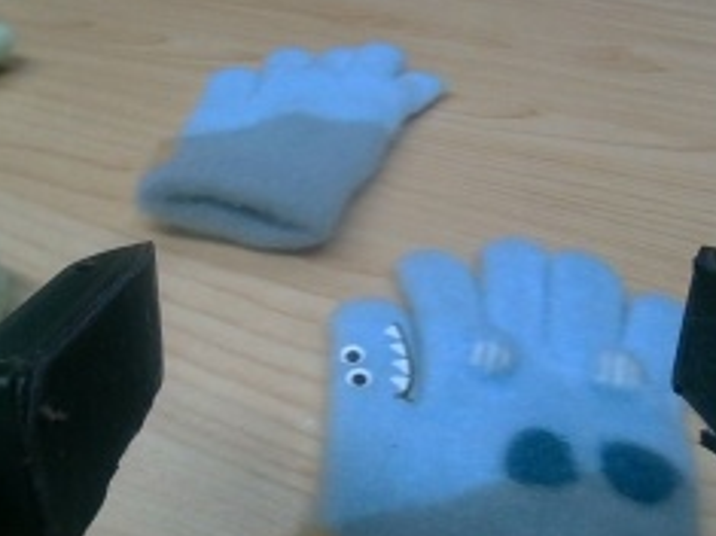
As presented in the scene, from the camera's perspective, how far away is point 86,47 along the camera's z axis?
28.9cm

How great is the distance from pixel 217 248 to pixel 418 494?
96 mm

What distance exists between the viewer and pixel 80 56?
0.28m

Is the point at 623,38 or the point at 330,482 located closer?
the point at 330,482

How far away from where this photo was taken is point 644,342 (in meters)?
0.16

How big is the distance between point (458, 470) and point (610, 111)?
0.18 metres

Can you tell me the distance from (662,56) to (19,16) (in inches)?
11.94

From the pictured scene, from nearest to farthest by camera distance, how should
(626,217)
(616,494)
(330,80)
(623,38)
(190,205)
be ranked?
(616,494) → (190,205) → (626,217) → (330,80) → (623,38)

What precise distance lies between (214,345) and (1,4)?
0.856 feet

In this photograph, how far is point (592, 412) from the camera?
0.461 ft

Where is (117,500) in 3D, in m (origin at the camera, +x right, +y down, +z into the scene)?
(-0.048, 0.047, 0.134)

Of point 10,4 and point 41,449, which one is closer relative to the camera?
point 41,449

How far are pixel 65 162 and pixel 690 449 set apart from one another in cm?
20.1

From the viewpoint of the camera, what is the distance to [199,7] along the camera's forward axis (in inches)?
12.87

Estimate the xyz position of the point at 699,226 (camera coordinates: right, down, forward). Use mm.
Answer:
(106, -13, 206)

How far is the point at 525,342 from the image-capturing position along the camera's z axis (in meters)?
0.16

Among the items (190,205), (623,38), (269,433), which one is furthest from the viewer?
(623,38)

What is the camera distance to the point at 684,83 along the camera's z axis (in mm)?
279

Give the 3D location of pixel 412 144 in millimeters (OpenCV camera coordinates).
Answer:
(20, -44, 237)

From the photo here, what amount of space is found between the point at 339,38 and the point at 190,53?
0.224ft

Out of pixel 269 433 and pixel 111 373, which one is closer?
pixel 111 373

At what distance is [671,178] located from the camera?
8.87 inches

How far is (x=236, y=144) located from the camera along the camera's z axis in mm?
210
